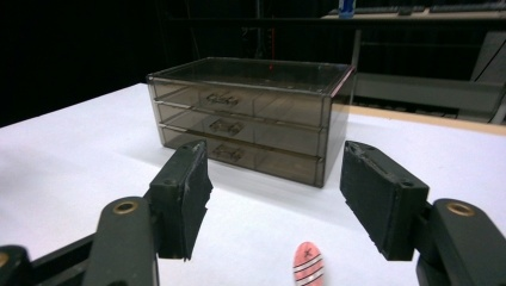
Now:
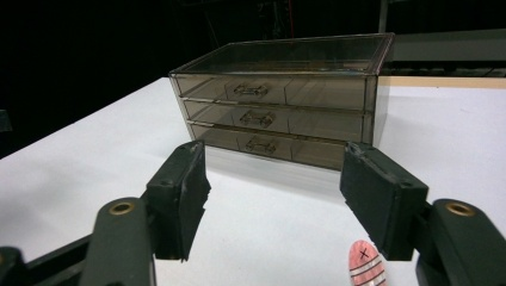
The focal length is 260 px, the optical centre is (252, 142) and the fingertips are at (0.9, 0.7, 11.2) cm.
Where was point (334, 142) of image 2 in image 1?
[294, 155]
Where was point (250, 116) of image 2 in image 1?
[219, 123]
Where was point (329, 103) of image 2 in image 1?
[291, 117]
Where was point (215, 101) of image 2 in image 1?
[188, 108]
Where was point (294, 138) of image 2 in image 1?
[259, 148]
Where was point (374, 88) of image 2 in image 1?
[329, 108]
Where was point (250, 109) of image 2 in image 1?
[220, 117]
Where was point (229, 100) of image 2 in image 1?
[202, 107]
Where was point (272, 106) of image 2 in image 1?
[241, 117]
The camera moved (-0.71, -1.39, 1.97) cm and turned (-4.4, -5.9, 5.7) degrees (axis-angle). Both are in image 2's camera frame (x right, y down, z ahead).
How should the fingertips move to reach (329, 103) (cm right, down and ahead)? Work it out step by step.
Match in image 1: (291, 117)
Lens distortion: small
Corrected for the turn = (291, 117) rotated by (4.4, 5.9, -5.7) degrees = (316, 91)
Parallax in x = 316 - 329 = -13 px
Pixels from centre = 316 - 252 = 64 px
Depth = (focal length · move right - pixels from centre · move ahead) / parallax = (260 · (-0.71) - 64 · 1.97) / (-13) = (-184.6 - 126.08) / (-13) = -310.68 / (-13) = 23.9 cm
Right of the camera = (x - centre x) · depth / focal length = (329 - 252) · 23.9 / 260 = 7.1 cm
Down from the camera = (y - centre y) · depth / focal length = (103 - 142) · 23.9 / 260 = -3.6 cm
Offset = (right, down, depth) - fingertips = (7.1, -3.6, 23.9) - (0.9, 0.7, 11.2) = (6.2, -4.3, 12.7) cm
Is that point where the fingertips would close? no
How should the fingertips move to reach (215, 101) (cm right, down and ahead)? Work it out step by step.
Match in image 1: (188, 108)
Lens distortion: small
Corrected for the turn = (188, 108) rotated by (4.4, 5.9, -5.7) degrees = (211, 94)
Parallax in y = 94 - 101 = -7 px, too small to triangulate
Depth by eye ≈ 30.1 cm
Right of the camera = (x - centre x) · depth / focal length = (215 - 252) · 30.1 / 260 = -4.3 cm
Down from the camera = (y - centre y) · depth / focal length = (101 - 142) · 30.1 / 260 = -4.7 cm
Offset = (right, down, depth) - fingertips = (-4.3, -4.7, 30.1) - (0.9, 0.7, 11.2) = (-5.2, -5.4, 18.9) cm
Is that point where the fingertips would close? no
